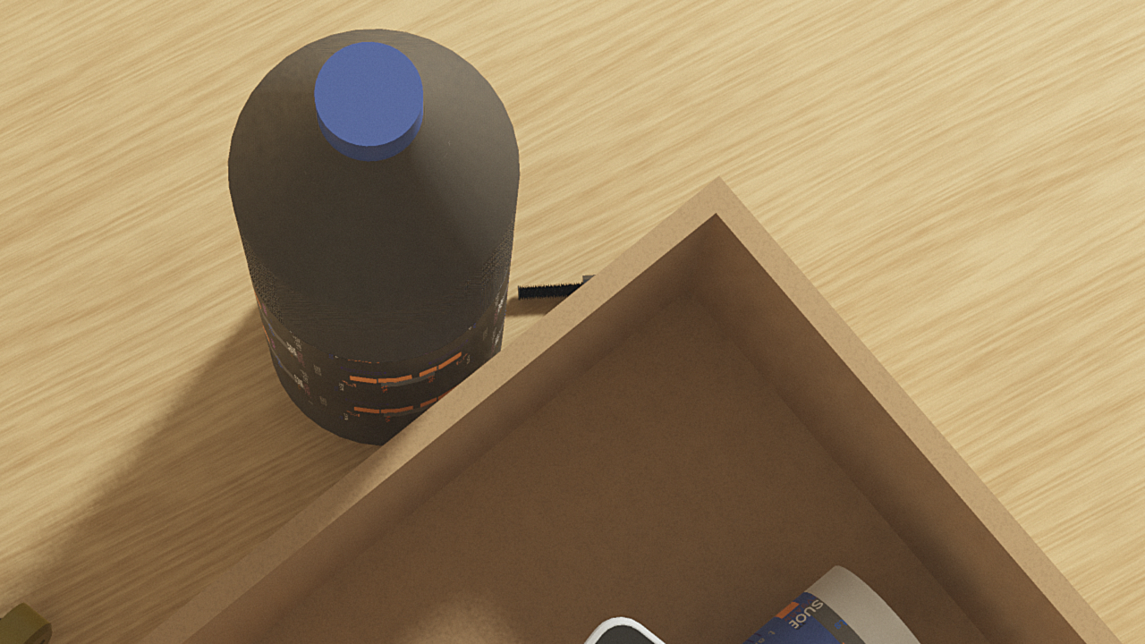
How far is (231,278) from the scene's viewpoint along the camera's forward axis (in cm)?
115.0

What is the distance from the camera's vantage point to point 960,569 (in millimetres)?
1092

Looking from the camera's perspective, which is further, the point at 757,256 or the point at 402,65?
the point at 757,256

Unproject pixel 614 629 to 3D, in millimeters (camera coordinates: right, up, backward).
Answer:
(14, -104, -1038)

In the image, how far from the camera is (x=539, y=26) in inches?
46.34

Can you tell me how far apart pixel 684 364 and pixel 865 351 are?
0.129 meters

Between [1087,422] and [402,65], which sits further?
[1087,422]

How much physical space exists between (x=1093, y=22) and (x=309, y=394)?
1.127 feet

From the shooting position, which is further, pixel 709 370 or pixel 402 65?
pixel 709 370

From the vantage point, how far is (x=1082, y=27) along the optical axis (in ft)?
3.893

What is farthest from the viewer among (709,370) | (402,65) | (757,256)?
(709,370)

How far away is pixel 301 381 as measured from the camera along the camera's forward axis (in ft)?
3.509

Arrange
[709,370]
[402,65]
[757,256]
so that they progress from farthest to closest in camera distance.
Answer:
[709,370], [757,256], [402,65]

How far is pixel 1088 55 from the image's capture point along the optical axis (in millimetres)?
1184

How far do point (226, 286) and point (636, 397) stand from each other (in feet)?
0.523

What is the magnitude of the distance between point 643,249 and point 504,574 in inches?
6.20

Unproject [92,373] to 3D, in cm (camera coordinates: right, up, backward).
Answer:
(-17.9, -1.9, -114.0)

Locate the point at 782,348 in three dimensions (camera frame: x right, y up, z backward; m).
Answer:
(0.075, -0.009, -1.092)

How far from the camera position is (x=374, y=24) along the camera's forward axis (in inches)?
46.23

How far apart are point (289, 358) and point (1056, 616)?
27.3 centimetres

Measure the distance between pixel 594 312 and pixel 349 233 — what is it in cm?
16.5

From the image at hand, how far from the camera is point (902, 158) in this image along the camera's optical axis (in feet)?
3.846

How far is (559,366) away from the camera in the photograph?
108.3cm
